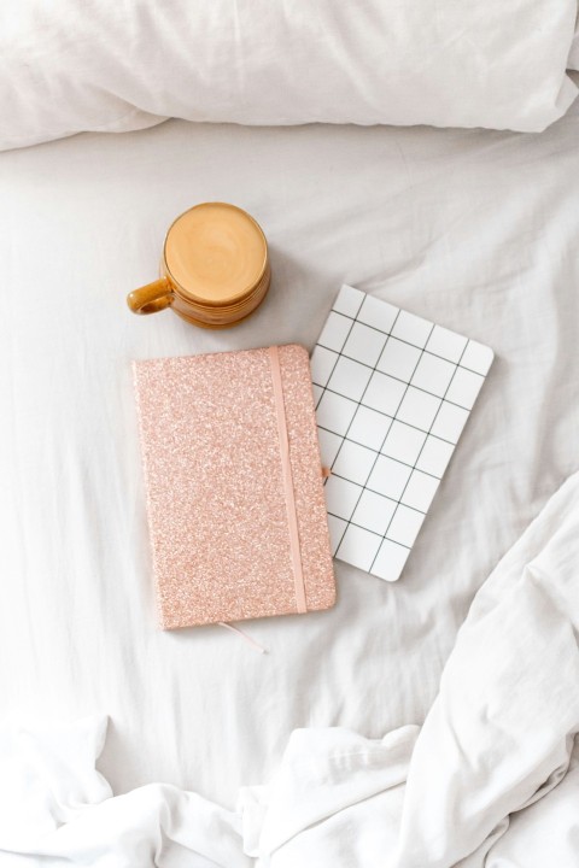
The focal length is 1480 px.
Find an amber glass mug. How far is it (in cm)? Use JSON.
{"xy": [209, 268], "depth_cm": 111.1}
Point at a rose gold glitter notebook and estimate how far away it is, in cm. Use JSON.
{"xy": [233, 485], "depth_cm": 116.8}
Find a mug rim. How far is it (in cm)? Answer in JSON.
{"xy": [240, 292], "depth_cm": 111.0}
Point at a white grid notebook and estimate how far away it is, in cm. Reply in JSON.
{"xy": [389, 423], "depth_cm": 118.6}
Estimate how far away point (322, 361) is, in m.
1.187
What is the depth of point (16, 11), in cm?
110.4
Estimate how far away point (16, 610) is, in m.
1.165
